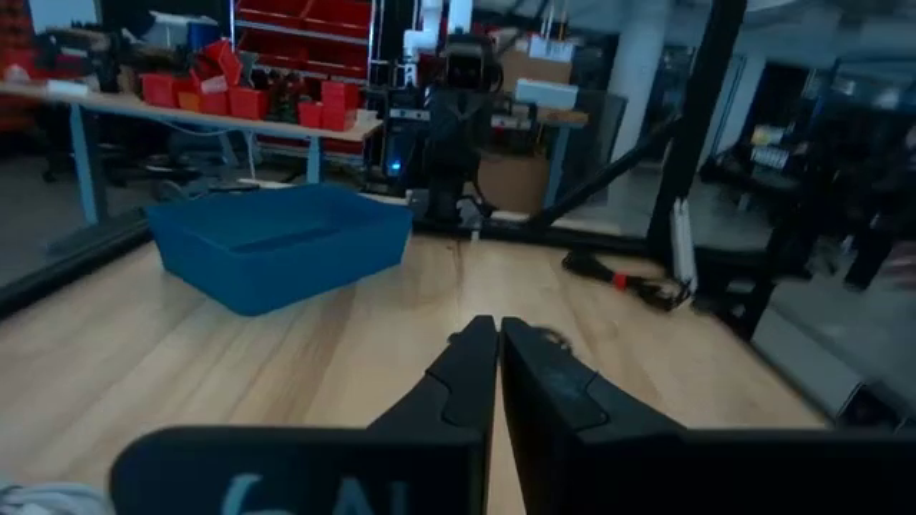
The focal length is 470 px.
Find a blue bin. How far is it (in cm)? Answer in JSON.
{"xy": [278, 256], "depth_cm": 44.8}
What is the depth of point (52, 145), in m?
4.152
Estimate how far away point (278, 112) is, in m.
2.236
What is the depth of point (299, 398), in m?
0.355
